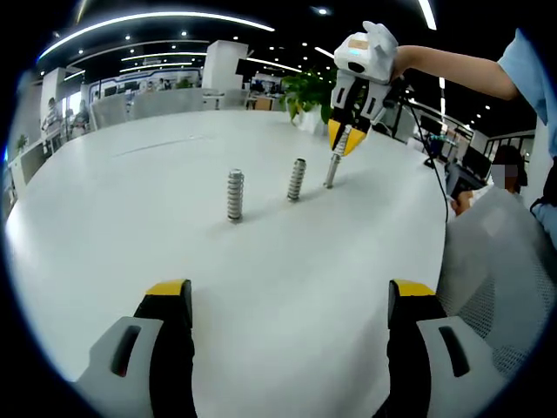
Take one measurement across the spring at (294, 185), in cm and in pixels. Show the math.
Physical size ≈ 6.1 cm
Opposite edges: (291, 201), (301, 158)
Size in pixels = √((301 − 291)² + (201 − 158)²) = 44 px
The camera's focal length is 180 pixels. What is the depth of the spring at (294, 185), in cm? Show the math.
Distance = focal length × physical size ÷ size in pixels = 180 × 6.1 ÷ 44 = 25.0 cm
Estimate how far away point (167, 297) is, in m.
0.071
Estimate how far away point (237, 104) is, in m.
2.899
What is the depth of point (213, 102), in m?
2.648
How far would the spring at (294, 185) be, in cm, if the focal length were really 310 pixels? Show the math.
Distance = focal length × physical size ÷ size in pixels = 310 × 6.1 ÷ 44 = 43.0 cm
